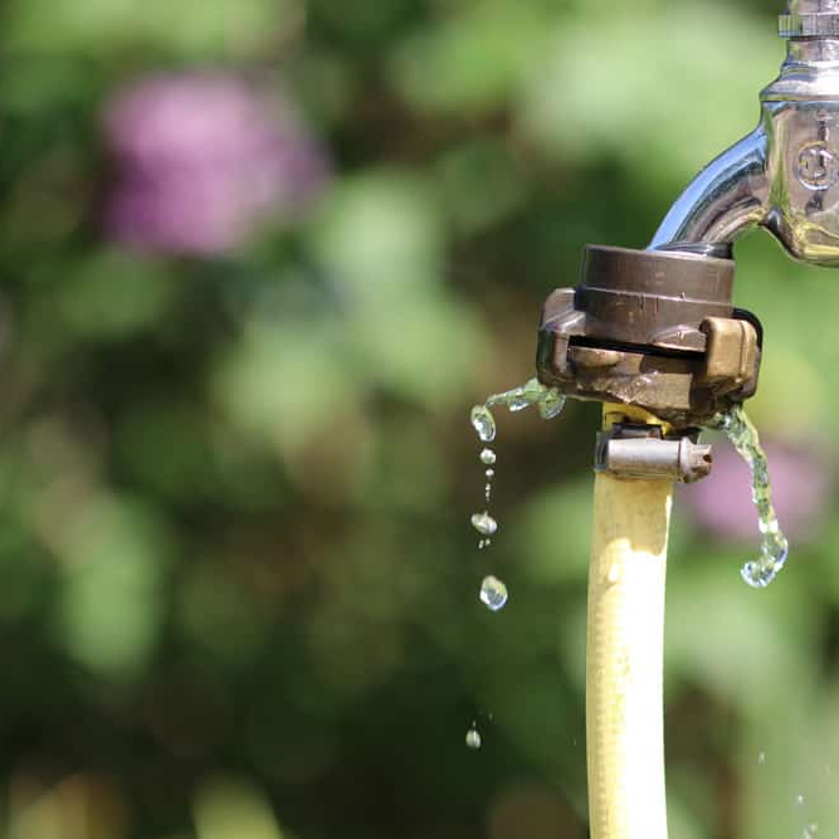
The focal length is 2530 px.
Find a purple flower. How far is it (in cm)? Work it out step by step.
Pixel: (203, 164)
Opposite edges: (120, 171), (318, 151)
Apparent size = √((318 - 120)² + (171 - 151)²) = 199 px
True size ≈ 8.3 cm
Depth = focal length · true size / apparent size = 2530 · 8.3 / 199 = 105.5 cm
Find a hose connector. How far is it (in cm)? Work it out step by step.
Pixel: (650, 336)
Opposite edges: (542, 316), (759, 354)
Apparent size = √((759 - 542)² + (354 - 316)²) = 220 px
True size ≈ 4.5 cm
Depth = focal length · true size / apparent size = 2530 · 4.5 / 220 = 51.8 cm
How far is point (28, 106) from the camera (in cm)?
109.3
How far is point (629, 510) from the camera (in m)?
0.535
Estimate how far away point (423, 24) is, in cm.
105.3
